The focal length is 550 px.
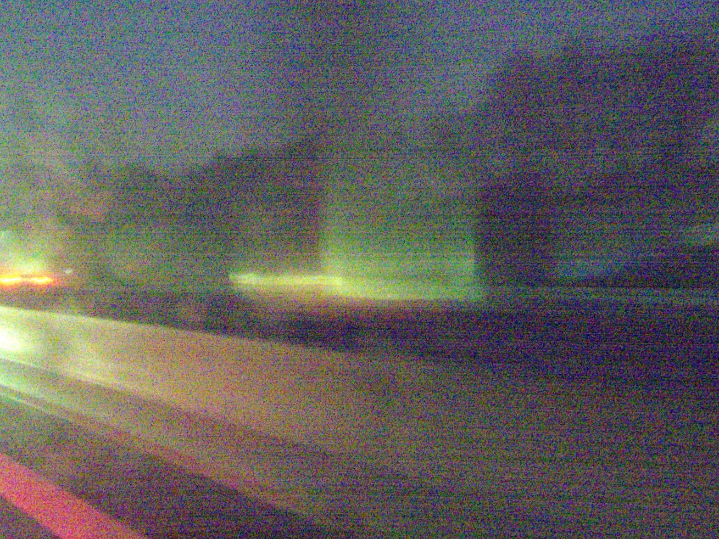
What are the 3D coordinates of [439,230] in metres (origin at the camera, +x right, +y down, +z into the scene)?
(4.17, -2.05, 29.76)

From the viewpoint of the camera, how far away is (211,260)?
41.7 meters

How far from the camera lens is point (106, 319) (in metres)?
8.80

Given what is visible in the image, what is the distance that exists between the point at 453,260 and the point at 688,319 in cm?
2574

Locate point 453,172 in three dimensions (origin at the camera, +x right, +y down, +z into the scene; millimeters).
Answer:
(5628, -5757, 33761)

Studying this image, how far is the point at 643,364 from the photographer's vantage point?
4260 millimetres

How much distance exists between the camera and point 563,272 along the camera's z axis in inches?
1098

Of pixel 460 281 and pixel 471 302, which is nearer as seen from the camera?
pixel 471 302

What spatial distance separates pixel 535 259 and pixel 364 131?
25.6 metres

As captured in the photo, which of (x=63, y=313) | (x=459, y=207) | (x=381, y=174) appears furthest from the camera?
(x=459, y=207)

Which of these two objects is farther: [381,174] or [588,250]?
[588,250]

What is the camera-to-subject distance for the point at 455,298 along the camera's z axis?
94.9 ft

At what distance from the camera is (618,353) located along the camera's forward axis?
4345mm

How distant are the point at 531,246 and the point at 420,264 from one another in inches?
230

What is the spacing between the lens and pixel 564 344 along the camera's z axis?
460cm

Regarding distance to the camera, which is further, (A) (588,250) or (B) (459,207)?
(B) (459,207)

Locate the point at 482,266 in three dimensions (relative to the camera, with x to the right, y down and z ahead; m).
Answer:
(6.35, -0.18, 29.45)

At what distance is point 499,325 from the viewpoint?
197 inches

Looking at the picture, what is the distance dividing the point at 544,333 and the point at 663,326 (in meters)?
0.86

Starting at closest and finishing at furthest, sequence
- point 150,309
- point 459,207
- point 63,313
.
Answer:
point 150,309 < point 63,313 < point 459,207

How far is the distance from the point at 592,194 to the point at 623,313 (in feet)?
82.8

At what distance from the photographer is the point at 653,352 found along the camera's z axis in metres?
4.27

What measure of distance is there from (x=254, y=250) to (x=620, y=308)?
36.0 metres
